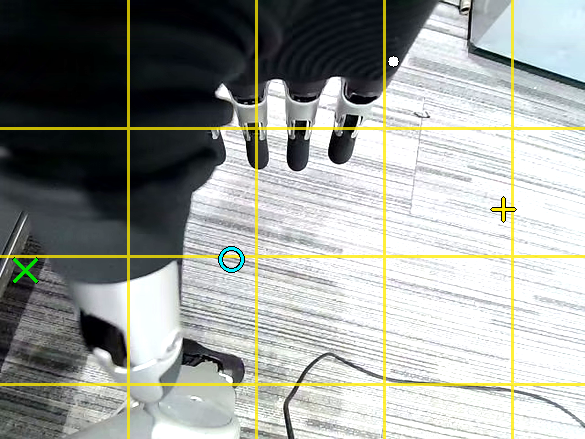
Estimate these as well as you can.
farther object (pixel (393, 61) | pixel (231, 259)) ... Pixel (231, 259)
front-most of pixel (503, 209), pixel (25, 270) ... Pixel (25, 270)
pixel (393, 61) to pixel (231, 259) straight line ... 0.491 meters
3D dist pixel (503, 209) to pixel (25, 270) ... 0.956 meters
